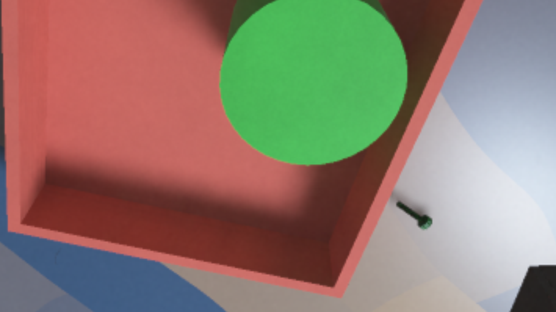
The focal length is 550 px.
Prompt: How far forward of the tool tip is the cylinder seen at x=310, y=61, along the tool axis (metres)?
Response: 0.098 metres

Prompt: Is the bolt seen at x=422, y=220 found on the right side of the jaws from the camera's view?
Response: yes

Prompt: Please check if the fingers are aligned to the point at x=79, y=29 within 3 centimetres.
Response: no

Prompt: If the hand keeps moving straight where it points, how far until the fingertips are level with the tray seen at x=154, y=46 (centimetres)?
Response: 15.3 centimetres

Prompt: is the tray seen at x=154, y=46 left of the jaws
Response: yes

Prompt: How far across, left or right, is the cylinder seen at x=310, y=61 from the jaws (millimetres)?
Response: right 21 millimetres

